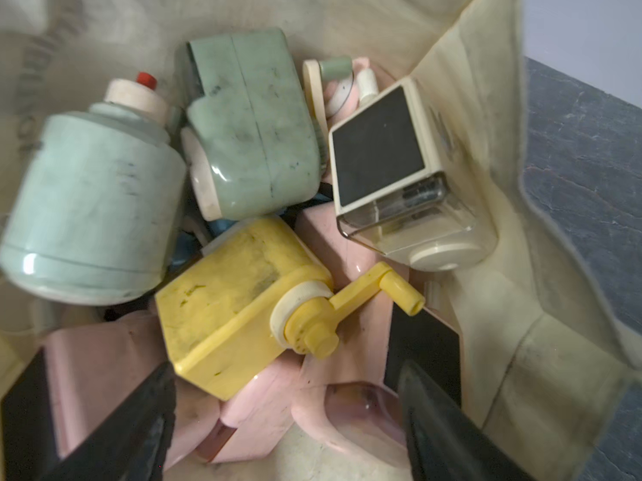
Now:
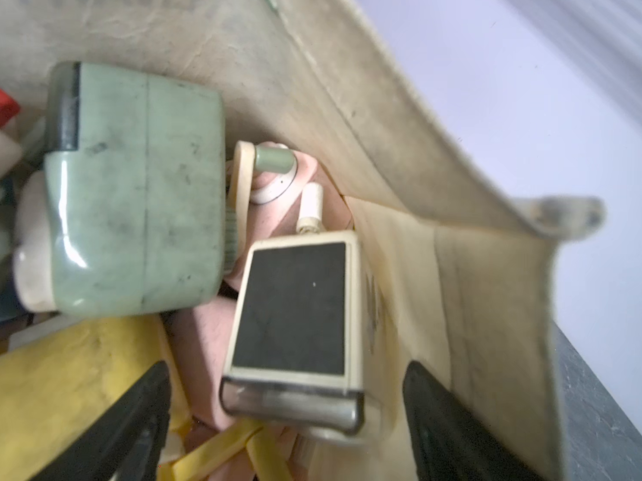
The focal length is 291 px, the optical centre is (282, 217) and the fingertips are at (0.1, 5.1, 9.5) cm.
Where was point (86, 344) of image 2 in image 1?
[246, 240]
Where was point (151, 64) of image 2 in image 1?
[221, 30]
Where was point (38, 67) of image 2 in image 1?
[157, 63]
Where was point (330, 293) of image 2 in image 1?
[399, 123]
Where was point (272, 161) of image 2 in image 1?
[334, 68]
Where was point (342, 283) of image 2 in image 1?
[406, 111]
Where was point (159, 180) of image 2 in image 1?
[258, 100]
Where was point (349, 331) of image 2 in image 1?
[421, 136]
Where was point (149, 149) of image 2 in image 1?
[246, 81]
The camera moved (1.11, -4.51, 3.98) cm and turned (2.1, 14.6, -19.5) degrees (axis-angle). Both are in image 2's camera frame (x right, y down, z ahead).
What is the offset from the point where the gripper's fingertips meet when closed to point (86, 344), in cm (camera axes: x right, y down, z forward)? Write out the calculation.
Same point in image 1: (246, 240)
Lens distortion: small
With the camera's turn undone = (246, 240) rotated by (-2.1, -14.6, 19.5) degrees = (160, 225)
Disparity in y = 225 - 344 = -119 px
Pixels from centre = 225 - 217 = 8 px
Depth = (focal length * move down - pixels from centre * move ahead) / disparity = (291 * (-4.51) - 8 * 3.98) / (-119) = (-1312.41 - 31.84) / (-119) = -1344.25 / (-119) = 11.3 cm
Right of the camera ≈ -7.6 cm
Down from the camera ≈ 4.6 cm
Offset = (right, down, depth) - fingertips = (-7.6, 4.6, 11.3) - (0.1, 5.1, 9.5) = (-7.7, -0.5, 1.8) cm
If I closed now, would that point be between the fingertips? no
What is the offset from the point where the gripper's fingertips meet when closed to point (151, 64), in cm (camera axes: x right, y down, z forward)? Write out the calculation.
Same point in image 1: (221, 30)
Lens distortion: small, but non-square pixels can throw off triangulation
Depth by eye ≈ 11.9 cm
Right of the camera ≈ -5.4 cm
Down from the camera ≈ -5.8 cm
Offset = (right, down, depth) - fingertips = (-5.4, -5.8, 11.9) - (0.1, 5.1, 9.5) = (-5.5, -10.9, 2.4) cm
If I closed now, would that point be between the fingertips? no
